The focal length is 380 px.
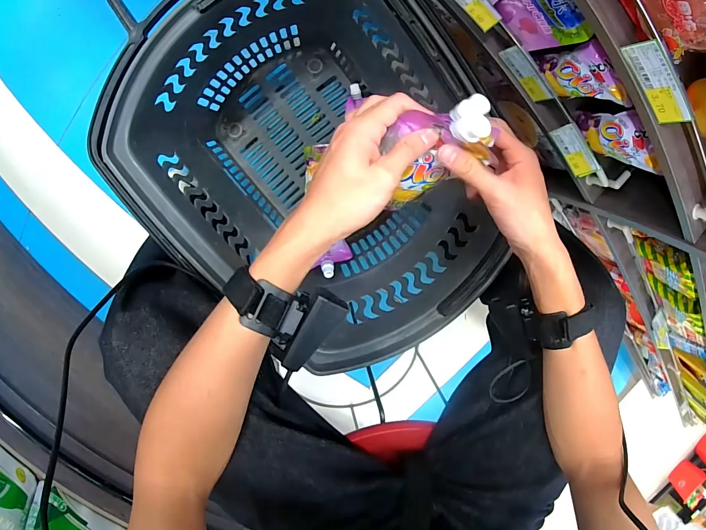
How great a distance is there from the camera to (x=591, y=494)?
249 millimetres

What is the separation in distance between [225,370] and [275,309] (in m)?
0.06

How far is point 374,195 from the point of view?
0.26 m

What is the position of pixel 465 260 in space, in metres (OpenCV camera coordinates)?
(0.150, -0.006, 0.486)

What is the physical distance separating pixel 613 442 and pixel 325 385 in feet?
2.57

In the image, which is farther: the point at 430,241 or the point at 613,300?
the point at 430,241

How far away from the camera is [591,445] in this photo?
0.901 ft

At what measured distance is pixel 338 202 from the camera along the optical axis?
26.0cm

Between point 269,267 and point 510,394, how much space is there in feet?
1.02

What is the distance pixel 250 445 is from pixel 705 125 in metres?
0.53

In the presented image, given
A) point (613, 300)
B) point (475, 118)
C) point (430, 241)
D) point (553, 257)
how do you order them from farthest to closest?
1. point (430, 241)
2. point (613, 300)
3. point (553, 257)
4. point (475, 118)

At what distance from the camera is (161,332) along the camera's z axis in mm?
284

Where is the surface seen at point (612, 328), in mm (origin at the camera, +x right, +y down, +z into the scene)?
(276, 66, 329)

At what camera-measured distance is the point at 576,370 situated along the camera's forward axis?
11.15 inches

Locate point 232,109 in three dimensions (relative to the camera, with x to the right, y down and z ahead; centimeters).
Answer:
(-23.6, -28.7, 63.5)

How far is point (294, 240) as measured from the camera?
26.5 centimetres

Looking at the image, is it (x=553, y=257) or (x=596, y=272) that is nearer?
(x=553, y=257)

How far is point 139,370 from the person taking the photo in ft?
0.88

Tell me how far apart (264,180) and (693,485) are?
144.22 inches

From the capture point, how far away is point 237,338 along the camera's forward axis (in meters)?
0.26

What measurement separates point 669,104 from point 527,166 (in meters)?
0.15

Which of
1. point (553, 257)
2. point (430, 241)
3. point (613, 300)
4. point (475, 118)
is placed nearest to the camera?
point (475, 118)
